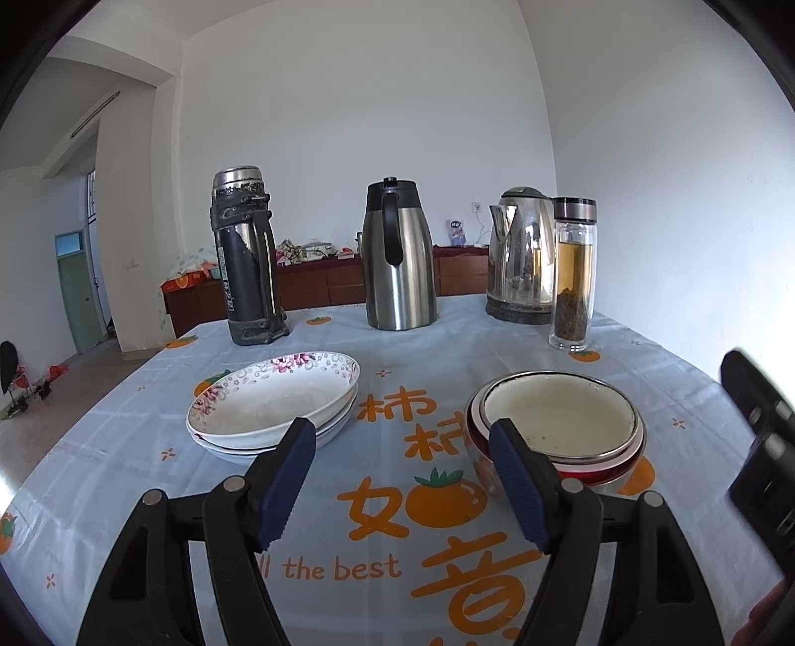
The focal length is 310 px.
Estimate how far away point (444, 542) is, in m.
0.158
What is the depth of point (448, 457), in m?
0.231
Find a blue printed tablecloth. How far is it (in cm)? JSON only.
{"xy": [398, 527], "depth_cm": 17.3}
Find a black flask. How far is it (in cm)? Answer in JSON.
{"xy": [246, 258], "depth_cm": 46.3}
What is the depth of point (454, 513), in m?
0.179
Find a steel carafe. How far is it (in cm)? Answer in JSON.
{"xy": [398, 256], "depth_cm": 44.7}
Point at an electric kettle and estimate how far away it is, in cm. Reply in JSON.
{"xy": [522, 256], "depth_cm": 49.6}
